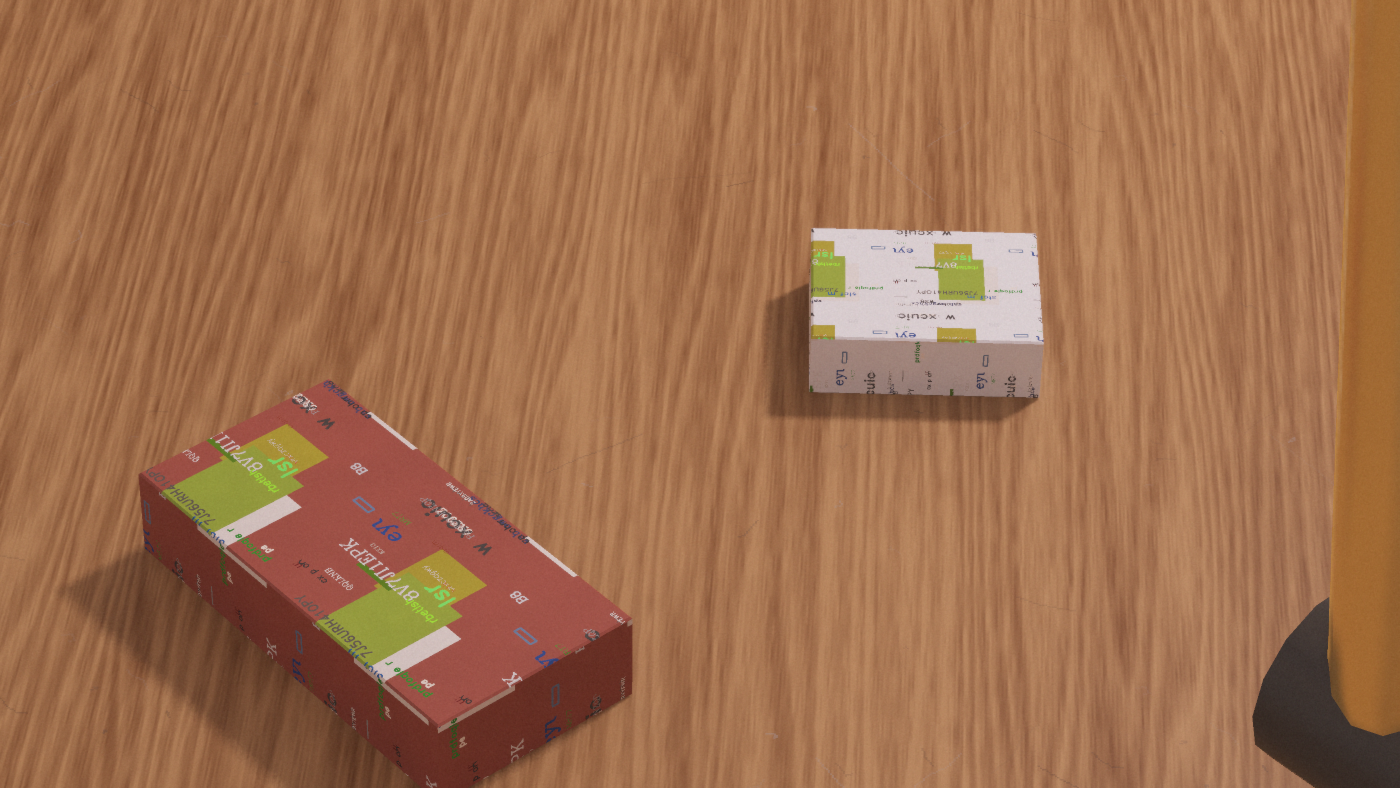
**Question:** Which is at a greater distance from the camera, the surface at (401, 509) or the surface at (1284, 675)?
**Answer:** The surface at (401, 509) is farther.

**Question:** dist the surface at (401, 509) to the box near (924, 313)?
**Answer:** I get 0.8 ft.

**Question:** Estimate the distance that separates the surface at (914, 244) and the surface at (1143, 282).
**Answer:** Around 0.3 ft, point to point.

